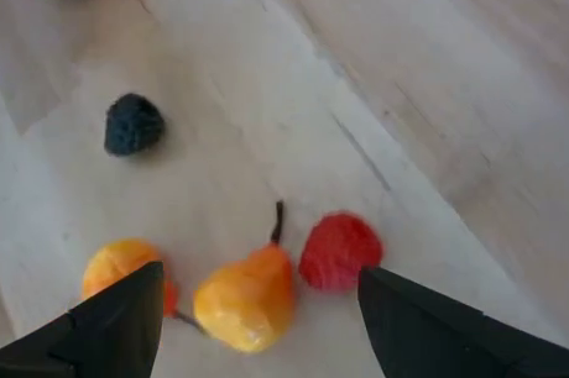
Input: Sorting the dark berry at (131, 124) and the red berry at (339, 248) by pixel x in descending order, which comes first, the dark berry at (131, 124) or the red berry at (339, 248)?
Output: The red berry
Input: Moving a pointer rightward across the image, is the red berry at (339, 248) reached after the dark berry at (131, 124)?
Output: Yes
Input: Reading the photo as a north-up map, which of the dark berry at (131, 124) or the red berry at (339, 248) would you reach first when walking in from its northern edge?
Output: The dark berry
